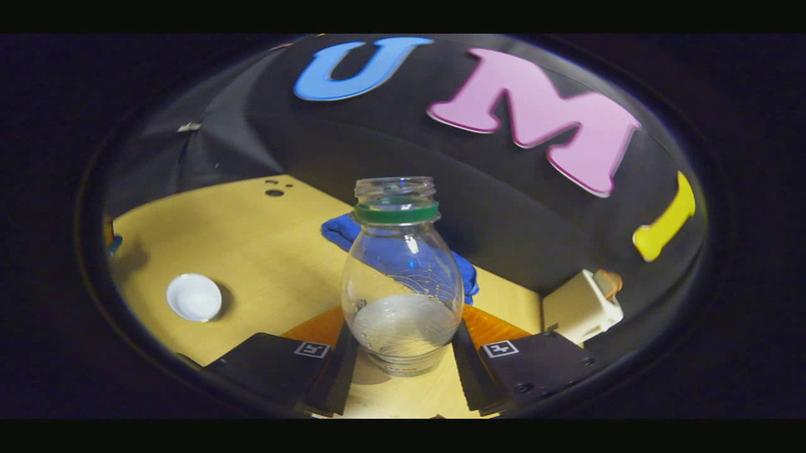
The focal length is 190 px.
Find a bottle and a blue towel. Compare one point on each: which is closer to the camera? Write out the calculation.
Bottle: pixel (401, 280), depth ≈ 8.5 cm
Blue towel: pixel (340, 228), depth ≈ 36.5 cm
Depths: 8.5 < 36.5
Closer to the camera: bottle
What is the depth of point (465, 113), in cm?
22.4
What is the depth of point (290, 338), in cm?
7.3
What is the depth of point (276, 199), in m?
0.386
